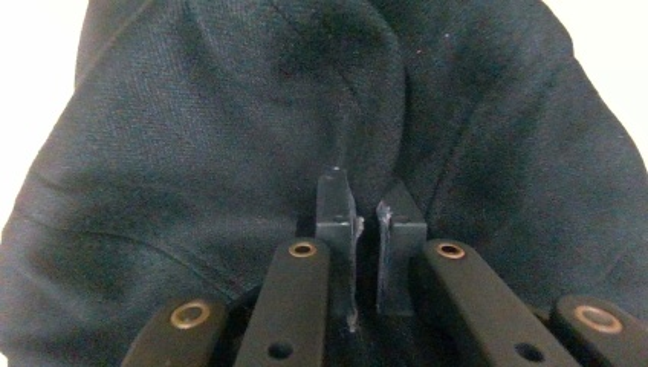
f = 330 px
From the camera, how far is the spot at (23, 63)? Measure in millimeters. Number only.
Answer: 154
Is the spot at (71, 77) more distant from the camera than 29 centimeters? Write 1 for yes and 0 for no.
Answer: 0
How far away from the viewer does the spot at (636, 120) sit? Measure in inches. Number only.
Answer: 7.4
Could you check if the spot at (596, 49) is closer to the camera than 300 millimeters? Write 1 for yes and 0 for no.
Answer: 1
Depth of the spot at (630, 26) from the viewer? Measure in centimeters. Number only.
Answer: 18.0
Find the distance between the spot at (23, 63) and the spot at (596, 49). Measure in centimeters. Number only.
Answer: 29.1
